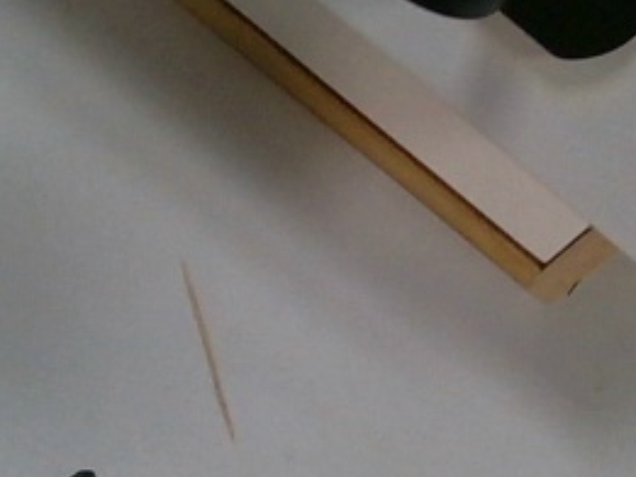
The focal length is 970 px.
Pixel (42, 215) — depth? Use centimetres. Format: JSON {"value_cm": 27.7}
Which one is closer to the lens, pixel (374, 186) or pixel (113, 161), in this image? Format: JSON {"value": "pixel (113, 161)"}
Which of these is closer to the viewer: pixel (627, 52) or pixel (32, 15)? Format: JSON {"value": "pixel (627, 52)"}
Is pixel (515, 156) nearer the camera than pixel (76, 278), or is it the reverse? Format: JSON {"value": "pixel (515, 156)"}
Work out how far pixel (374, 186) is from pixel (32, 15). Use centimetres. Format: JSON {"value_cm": 12.4}
